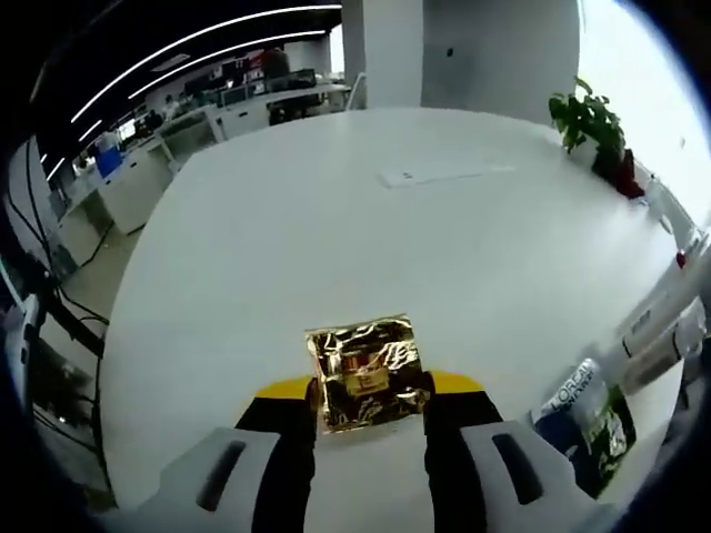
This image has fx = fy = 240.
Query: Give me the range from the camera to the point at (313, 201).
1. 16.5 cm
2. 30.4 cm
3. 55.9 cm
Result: 2
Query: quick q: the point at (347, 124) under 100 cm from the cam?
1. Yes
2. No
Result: 1
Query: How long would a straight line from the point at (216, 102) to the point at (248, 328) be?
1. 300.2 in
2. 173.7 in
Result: 2
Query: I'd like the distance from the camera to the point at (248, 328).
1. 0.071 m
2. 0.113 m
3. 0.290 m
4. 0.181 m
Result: 4
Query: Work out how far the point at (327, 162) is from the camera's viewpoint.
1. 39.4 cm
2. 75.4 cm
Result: 1
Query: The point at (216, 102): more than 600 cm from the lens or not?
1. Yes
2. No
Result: 2
